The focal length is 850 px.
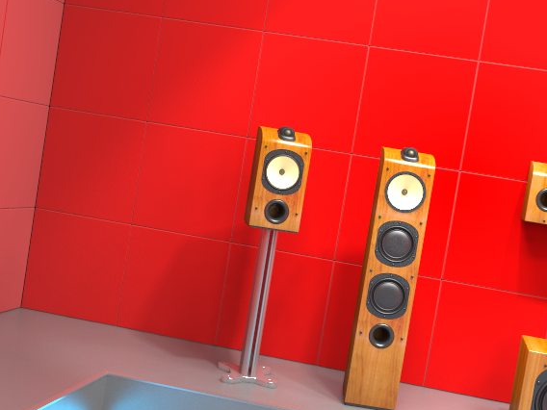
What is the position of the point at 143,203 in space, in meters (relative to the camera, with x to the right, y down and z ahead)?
(-0.62, -0.01, 4.14)

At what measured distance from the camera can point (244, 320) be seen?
159 inches

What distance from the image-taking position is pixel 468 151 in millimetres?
3803

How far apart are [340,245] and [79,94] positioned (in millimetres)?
1463

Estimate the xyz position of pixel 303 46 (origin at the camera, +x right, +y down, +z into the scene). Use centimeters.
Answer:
(14, -73, 395)

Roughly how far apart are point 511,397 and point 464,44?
5.10 ft

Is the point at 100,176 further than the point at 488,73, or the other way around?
the point at 100,176

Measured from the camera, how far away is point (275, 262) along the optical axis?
13.1 ft

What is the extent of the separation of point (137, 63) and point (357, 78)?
1063 millimetres

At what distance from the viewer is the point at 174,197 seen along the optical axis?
4102 mm

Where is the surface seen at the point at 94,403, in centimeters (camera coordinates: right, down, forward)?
(-67, 75, 327)

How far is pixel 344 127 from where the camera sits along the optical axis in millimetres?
3921

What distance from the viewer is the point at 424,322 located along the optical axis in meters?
3.86

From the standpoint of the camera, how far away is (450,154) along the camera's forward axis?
3821 mm

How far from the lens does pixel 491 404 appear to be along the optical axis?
372 cm

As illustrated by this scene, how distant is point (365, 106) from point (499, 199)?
74 centimetres

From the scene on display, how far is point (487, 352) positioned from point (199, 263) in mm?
1400

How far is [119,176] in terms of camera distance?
164 inches

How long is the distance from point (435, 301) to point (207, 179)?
1.21m

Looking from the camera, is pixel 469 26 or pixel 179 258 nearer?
pixel 469 26

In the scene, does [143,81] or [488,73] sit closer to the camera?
[488,73]
